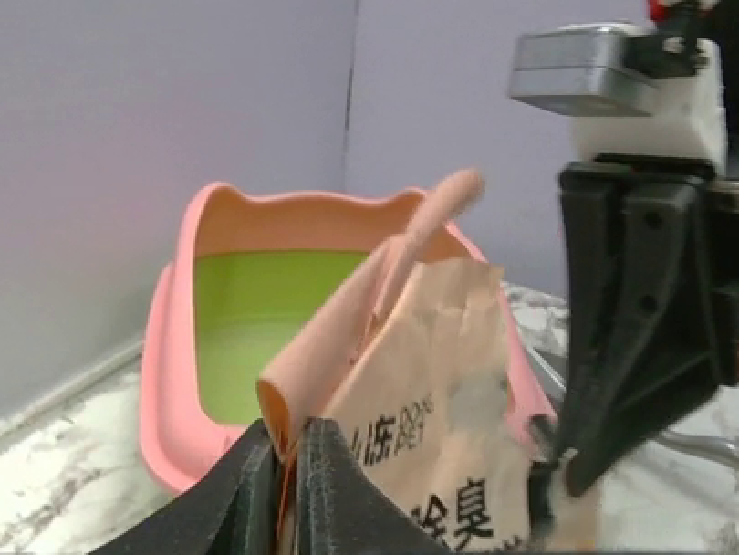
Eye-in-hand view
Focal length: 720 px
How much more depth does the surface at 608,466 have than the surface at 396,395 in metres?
0.099 m
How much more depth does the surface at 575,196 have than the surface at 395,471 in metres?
0.092 m
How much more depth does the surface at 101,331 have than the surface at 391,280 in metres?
0.452 m
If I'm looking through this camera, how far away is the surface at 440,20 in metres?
0.863 m
